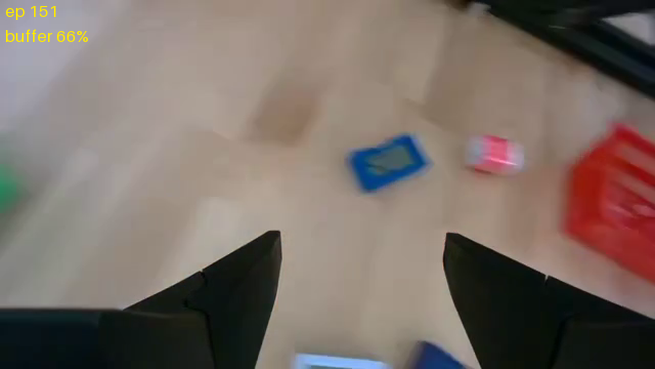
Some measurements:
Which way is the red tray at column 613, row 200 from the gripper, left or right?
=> right
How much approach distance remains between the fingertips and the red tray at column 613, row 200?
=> 17.6 cm
